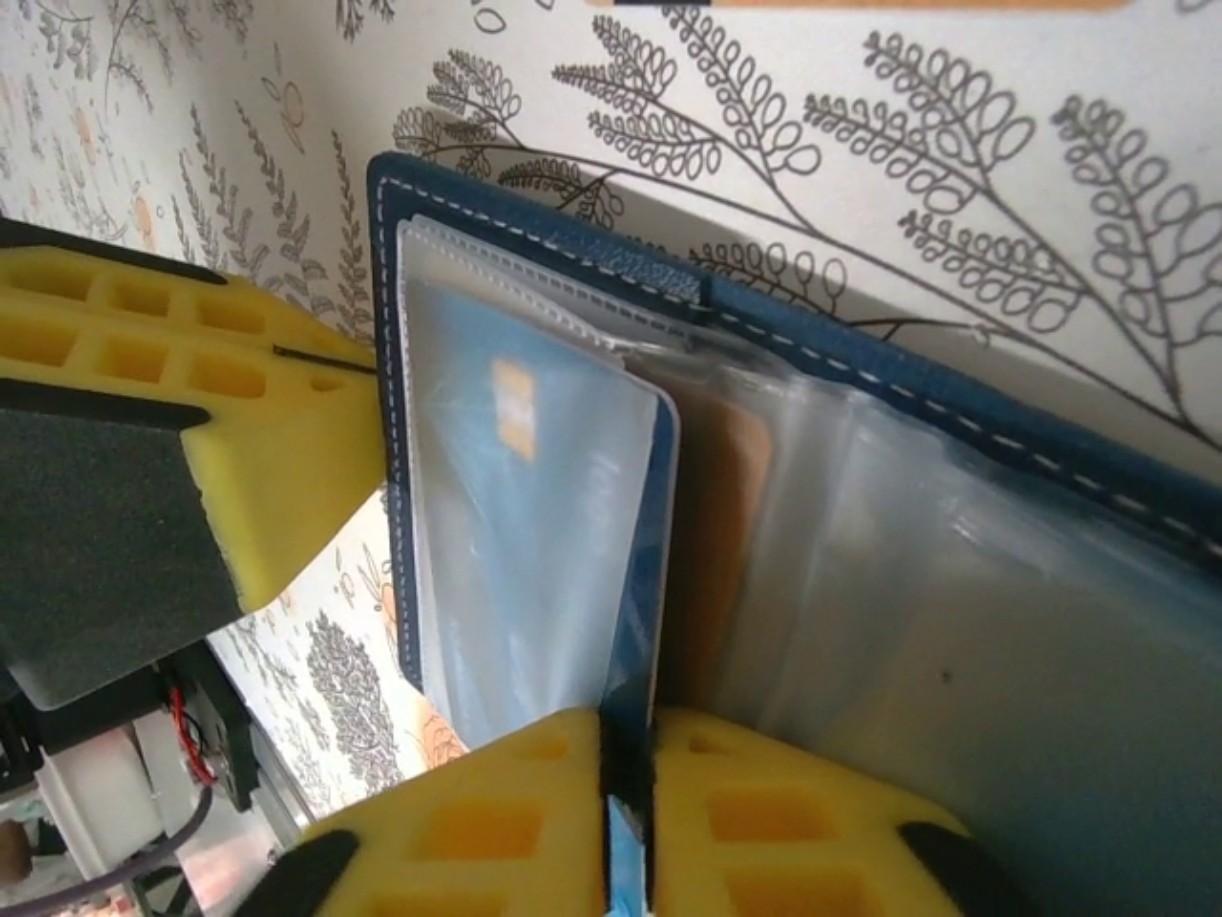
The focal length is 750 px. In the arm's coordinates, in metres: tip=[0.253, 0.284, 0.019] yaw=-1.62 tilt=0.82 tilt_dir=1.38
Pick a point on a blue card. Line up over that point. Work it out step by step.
Blue card: pixel (554, 554)
Where the gripper would land: (639, 733)
Gap right in the image ≈ -0.009 m
Gap up in the image ≈ 0.024 m
Image right, in the arm's axes = (cos(yaw), sin(yaw)) = (cos(-1.62), sin(-1.62)) = (-0.049, -0.999)
Image up, in the arm's axes = (-sin(yaw), cos(yaw)) = (0.999, -0.049)
Move = gap right × image right + gap up × image up = -0.009 × (-0.049, -0.999) + 0.024 × (0.999, -0.049) = (0.024, 0.008) m
Goal = tip + move = (0.253, 0.284) + (0.024, 0.008) = (0.277, 0.292) m
Distance to move = √(0.024² + 0.008²) = 0.025 m
Lined up before moving (within 0.02 m)? 0.025 ≥ 0.02, so no
